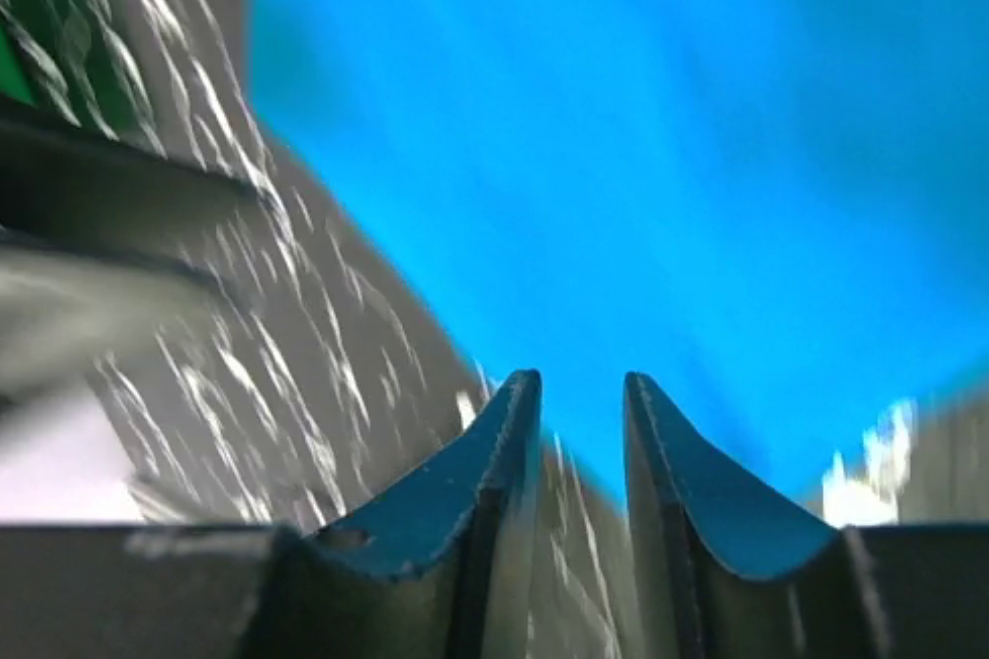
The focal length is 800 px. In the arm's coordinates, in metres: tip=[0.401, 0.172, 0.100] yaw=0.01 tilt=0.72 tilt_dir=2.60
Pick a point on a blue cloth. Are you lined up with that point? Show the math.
Blue cloth: at (775, 102)
Where the gripper would land, going straight down: (760, 239)
Gap right in the picture ≈ -0.001 m
Gap up in the picture ≈ 0.035 m
Picture right, in the arm's axes = (cos(yaw), sin(yaw)) = (cos(0.01), sin(0.01)) = (1.000, 0.010)
Picture up, in the arm's axes = (-sin(yaw), cos(yaw)) = (-0.010, 1.000)
Move = gap right × picture right + gap up × picture up = -0.001 × (1.000, 0.010) + 0.035 × (-0.010, 1.000) = (-0.001, 0.035) m
Goal = tip + move = (0.401, 0.172) + (-0.001, 0.035) = (0.400, 0.207) m
Length of the move = √((-0.001)² + 0.035²) = 0.035 m
Lined up (within 0.02 m)? 0.035 ≥ 0.02, so no
